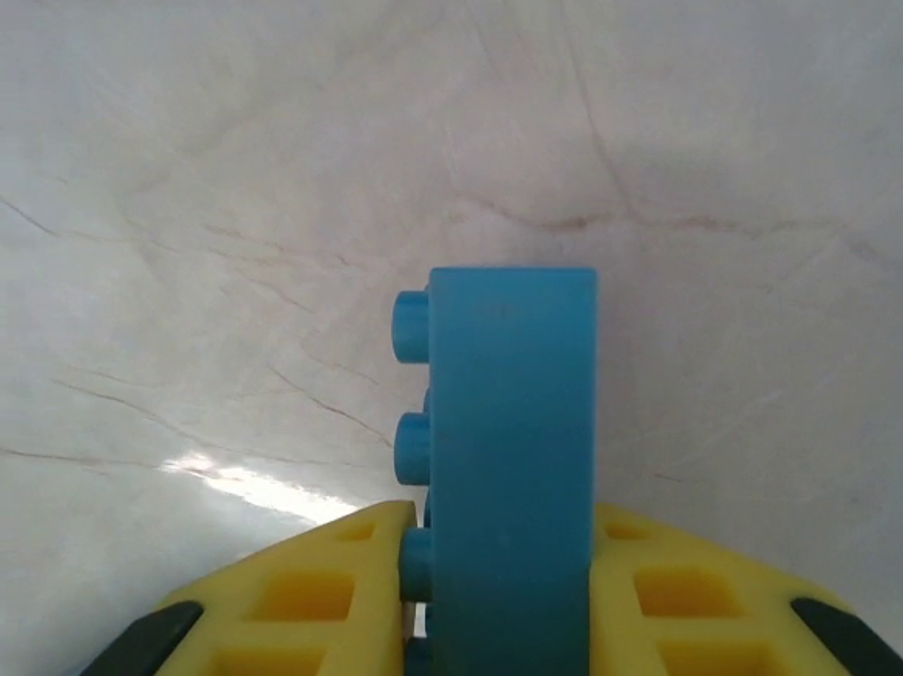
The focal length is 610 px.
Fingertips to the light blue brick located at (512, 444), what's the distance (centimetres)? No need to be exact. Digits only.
3
